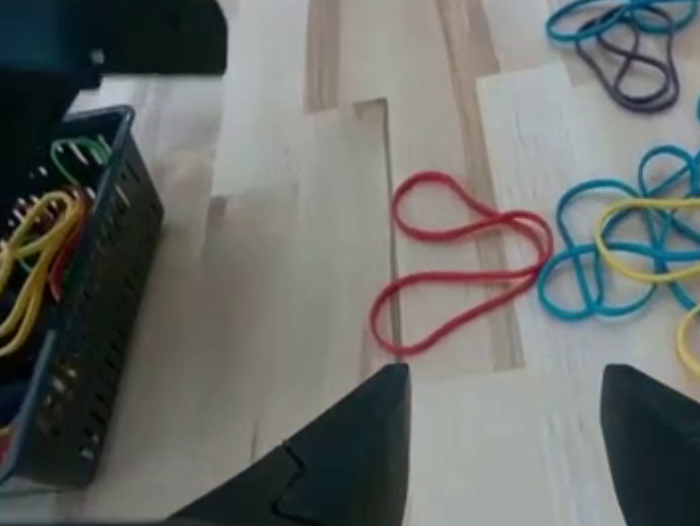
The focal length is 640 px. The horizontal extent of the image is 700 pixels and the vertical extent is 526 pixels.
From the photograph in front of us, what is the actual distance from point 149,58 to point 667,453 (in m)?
0.151

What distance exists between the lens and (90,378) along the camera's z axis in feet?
0.797

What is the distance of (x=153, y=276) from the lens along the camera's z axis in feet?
0.970

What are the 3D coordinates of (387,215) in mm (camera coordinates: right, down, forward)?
(17, -20, 275)

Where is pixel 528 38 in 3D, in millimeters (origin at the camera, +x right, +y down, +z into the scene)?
(89, -112, 313)

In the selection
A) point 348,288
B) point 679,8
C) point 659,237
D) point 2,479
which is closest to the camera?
point 2,479

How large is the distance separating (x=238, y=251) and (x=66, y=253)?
0.213ft

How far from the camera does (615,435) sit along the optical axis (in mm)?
91

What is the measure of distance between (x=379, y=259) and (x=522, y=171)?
0.071 meters

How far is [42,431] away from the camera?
0.692 feet

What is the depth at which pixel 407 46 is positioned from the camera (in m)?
0.336

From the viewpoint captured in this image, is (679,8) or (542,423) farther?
(679,8)

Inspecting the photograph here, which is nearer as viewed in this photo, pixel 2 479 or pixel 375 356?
pixel 2 479

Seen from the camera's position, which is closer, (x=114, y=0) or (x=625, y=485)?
(x=625, y=485)

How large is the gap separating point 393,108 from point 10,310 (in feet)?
0.597

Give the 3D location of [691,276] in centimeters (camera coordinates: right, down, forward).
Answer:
(12.2, 0.5, 21.5)

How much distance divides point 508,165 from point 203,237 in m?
0.139

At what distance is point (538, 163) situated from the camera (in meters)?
0.267

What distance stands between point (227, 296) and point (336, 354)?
59mm

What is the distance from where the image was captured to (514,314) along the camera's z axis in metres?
0.230

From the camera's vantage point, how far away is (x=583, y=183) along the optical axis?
0.251m

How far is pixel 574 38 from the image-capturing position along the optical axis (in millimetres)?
301

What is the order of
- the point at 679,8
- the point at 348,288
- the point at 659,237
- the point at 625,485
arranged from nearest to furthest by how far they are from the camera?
the point at 625,485
the point at 659,237
the point at 348,288
the point at 679,8
